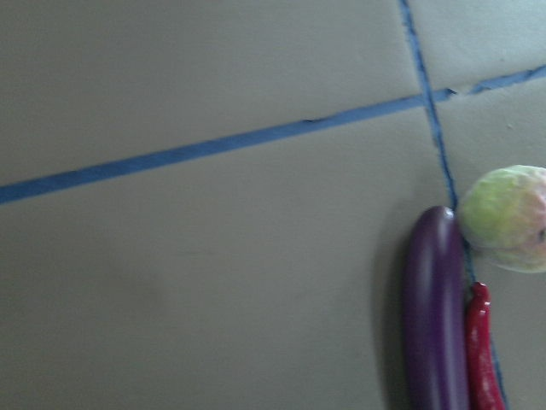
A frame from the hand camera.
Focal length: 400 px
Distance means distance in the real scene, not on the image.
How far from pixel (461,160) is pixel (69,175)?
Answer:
29.4 cm
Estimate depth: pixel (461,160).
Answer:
33.1 cm
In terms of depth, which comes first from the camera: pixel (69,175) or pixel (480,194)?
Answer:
Pixel (69,175)
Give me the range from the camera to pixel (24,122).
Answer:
22.8 cm
